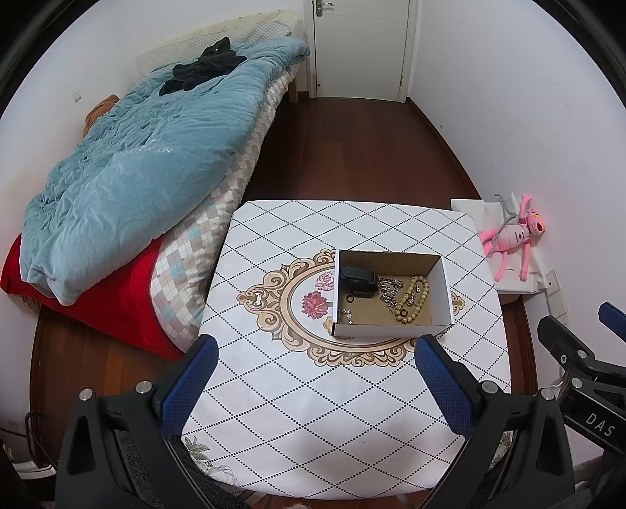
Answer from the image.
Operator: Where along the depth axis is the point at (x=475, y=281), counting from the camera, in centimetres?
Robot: Maybe 40.6 centimetres.
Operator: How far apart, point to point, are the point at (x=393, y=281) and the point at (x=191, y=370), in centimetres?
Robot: ~37.8 centimetres
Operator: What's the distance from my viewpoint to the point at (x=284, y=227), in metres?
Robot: 0.484 metres.
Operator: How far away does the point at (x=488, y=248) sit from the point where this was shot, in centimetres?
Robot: It's roughly 71.2 centimetres from the lens.
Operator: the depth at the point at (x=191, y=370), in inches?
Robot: Its depth is about 3.2 inches.
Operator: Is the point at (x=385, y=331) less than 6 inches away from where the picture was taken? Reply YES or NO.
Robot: NO
